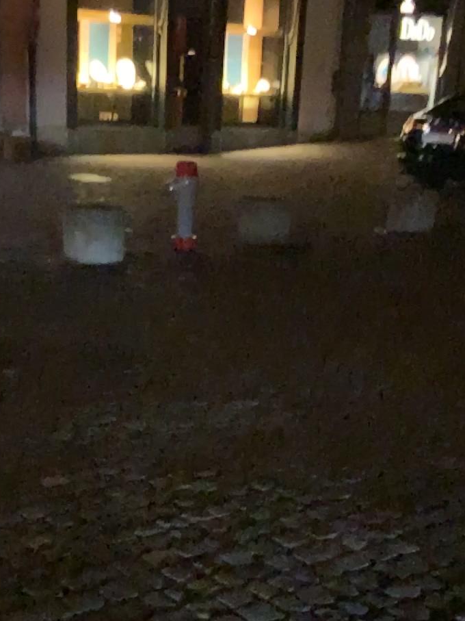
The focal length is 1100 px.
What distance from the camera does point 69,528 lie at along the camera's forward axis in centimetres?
320

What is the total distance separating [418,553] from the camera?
3.12 metres

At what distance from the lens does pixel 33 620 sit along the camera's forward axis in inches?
104

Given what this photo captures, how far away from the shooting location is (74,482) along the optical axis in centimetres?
356

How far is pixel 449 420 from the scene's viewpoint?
4.36 metres

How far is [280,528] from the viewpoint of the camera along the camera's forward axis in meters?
3.26

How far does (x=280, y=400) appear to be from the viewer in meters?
4.56
